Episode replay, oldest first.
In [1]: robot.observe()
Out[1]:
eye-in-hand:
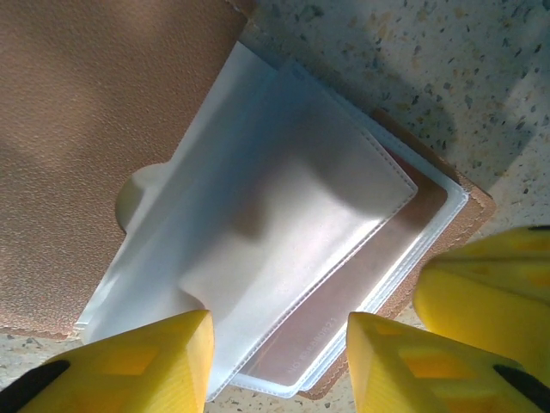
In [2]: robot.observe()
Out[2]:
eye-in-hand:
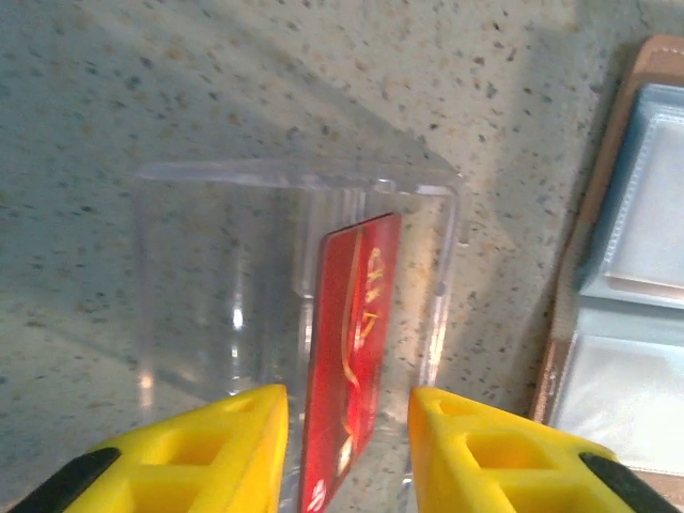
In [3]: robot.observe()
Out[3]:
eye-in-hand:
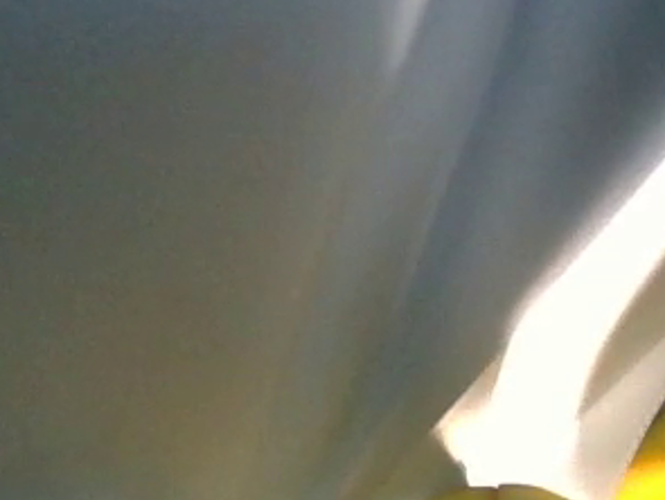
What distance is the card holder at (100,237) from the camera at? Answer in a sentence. The estimated depth of the card holder at (100,237) from the camera is 4.7cm.
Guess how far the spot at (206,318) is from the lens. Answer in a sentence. Looking through the camera, the spot at (206,318) is about 5.6cm away.
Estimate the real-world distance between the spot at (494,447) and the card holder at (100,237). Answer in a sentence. The distance separating the spot at (494,447) and the card holder at (100,237) is roughly 6.4cm.
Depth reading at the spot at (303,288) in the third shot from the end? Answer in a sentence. The depth of the spot at (303,288) in the third shot from the end is 9.8cm.
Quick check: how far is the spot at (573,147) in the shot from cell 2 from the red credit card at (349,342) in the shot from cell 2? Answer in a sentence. Going straight from the spot at (573,147) in the shot from cell 2 to the red credit card at (349,342) in the shot from cell 2 covers 9.9cm.
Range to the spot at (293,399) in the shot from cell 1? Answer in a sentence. The distance between the lens and the spot at (293,399) in the shot from cell 1 is 14.6cm.
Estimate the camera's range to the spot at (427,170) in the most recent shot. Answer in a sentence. Judging by eye, the spot at (427,170) in the most recent shot is 6.1cm from the camera.
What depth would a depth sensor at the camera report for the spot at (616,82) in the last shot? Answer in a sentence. Judging by eye, the spot at (616,82) in the last shot is 6.6cm from the camera.
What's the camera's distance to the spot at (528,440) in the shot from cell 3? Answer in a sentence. The distance from the camera to the spot at (528,440) in the shot from cell 3 is 10.4cm.
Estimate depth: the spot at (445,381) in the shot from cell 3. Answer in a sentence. The spot at (445,381) in the shot from cell 3 lies at roughly 8.3cm from the camera.
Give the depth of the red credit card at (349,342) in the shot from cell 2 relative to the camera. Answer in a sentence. From where the picture was taken, the red credit card at (349,342) in the shot from cell 2 is about 11.5cm away.
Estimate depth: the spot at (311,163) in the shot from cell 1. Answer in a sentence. The spot at (311,163) in the shot from cell 1 has a depth from the camera of 8.4cm.
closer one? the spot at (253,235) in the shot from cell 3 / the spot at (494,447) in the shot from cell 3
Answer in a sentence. Of the spot at (253,235) in the shot from cell 3 and the spot at (494,447) in the shot from cell 3, the camera is closer to the spot at (253,235) in the shot from cell 3.
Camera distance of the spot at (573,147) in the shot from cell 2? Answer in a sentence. Relative to the camera, the spot at (573,147) in the shot from cell 2 sits at a depth of 13.8cm.
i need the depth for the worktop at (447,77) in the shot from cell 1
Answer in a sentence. The image puts the worktop at (447,77) in the shot from cell 1 at a depth of 9.8cm.
